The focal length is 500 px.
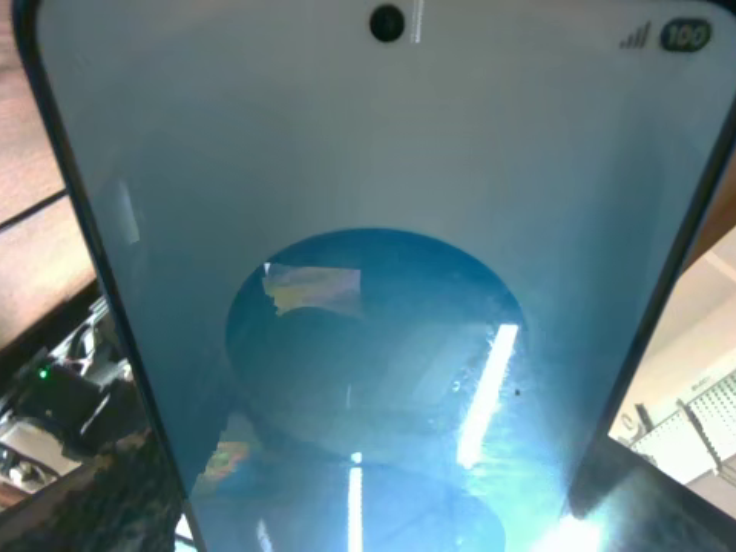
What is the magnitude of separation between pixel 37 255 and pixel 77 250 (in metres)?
0.078

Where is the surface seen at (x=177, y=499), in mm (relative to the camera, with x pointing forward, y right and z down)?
(91, -35, 40)

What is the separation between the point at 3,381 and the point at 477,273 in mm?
561

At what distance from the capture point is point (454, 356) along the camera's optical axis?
2.83 inches

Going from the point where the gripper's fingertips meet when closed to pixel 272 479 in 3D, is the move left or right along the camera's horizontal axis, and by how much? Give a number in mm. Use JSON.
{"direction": "left", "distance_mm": 20}

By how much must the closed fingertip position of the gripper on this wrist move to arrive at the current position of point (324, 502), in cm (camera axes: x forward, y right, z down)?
(-0.3, -1.1, 0.8)

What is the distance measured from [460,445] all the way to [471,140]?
0.169 ft

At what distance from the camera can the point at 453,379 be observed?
7.4cm

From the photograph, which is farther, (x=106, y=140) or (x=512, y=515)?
(x=512, y=515)

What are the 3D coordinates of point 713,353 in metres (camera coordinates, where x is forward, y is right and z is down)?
(2.574, 1.856, 0.416)

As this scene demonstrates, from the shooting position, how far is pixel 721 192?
846 millimetres

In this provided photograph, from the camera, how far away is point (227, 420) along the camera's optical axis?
0.082m

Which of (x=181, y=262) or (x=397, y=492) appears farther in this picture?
(x=397, y=492)

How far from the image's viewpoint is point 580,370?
0.072 meters

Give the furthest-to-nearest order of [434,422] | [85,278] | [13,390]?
[85,278] → [13,390] → [434,422]

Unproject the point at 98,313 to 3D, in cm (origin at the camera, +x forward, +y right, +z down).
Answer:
(59.8, -31.7, 4.4)

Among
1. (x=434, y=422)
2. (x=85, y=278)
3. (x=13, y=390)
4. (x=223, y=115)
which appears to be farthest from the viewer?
(x=85, y=278)

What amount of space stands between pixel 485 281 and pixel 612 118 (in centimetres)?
2.4

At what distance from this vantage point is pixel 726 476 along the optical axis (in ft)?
8.451

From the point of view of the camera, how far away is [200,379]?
7.7cm

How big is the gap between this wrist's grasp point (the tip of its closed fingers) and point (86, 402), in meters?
0.526

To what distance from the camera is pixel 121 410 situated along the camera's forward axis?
0.523 metres

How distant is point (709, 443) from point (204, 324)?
3.277 metres

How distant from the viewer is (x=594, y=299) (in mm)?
65

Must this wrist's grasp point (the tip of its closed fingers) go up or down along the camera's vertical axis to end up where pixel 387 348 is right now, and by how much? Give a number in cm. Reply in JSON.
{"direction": "up", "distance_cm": 2.3}

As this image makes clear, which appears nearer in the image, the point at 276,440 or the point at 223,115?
the point at 223,115
